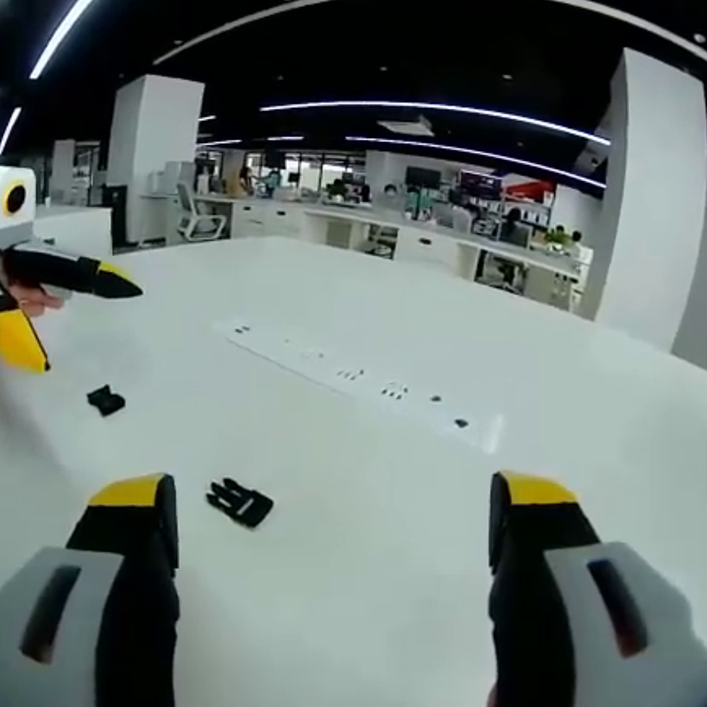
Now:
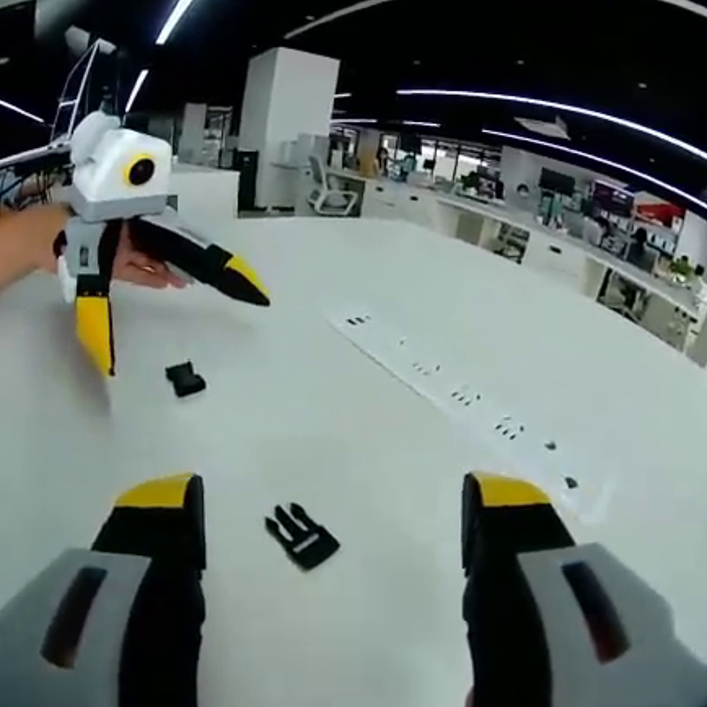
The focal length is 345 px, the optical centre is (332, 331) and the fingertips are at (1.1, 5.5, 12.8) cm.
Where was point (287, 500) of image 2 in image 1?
[220, 477]
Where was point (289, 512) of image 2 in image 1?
[223, 485]
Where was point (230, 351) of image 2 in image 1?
[139, 371]
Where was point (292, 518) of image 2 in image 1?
[227, 489]
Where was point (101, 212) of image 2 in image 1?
out of view
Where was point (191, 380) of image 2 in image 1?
[111, 400]
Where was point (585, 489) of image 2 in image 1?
[477, 426]
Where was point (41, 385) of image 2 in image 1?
out of view
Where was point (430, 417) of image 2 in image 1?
[327, 397]
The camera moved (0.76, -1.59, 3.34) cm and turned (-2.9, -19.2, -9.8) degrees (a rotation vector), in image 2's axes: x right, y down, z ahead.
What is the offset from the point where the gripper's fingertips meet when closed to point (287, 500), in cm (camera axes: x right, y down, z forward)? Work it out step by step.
Same point in image 1: (220, 477)
Lens distortion: noticeable, but triangulation still works here
With the camera's turn undone = (220, 477) rotated by (2.9, 19.2, 9.8) degrees = (320, 439)
Parallax in y = 439 - 500 = -61 px
Pixels from centre = 439 - 331 = 108 px
Depth = (focal length · move down - pixels from centre · move ahead) / parallax = (345 · (-1.59) - 108 · 3.34) / (-61) = (-548.55 - 360.72) / (-61) = -909.27 / (-61) = 14.9 cm
Right of the camera ≈ -2.1 cm
Down from the camera ≈ 8.1 cm
Offset = (right, down, depth) - fingertips = (-2.1, 8.1, 14.9) - (1.1, 5.5, 12.8) = (-3.2, 2.6, 2.1) cm
If I closed now, would that point be between the fingertips? no
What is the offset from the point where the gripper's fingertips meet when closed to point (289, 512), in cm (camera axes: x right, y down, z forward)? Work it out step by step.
Same point in image 1: (223, 485)
Lens distortion: noticeable, but triangulation still works here
With the camera's turn undone = (223, 485) rotated by (2.9, 19.2, 9.8) degrees = (321, 447)
Parallax in y = 447 - 512 = -65 px
Pixels from centre = 447 - 331 = 116 px
Depth = (focal length · move down - pixels from centre · move ahead) / parallax = (345 · (-1.59) - 116 · 3.34) / (-65) = (-548.55 - 387.44) / (-65) = -935.99 / (-65) = 14.4 cm
Right of the camera ≈ -2.0 cm
Down from the camera ≈ 8.4 cm
Offset = (right, down, depth) - fingertips = (-2.0, 8.4, 14.4) - (1.1, 5.5, 12.8) = (-3.1, 2.9, 1.6) cm
If I closed now, would that point be between the fingertips? no
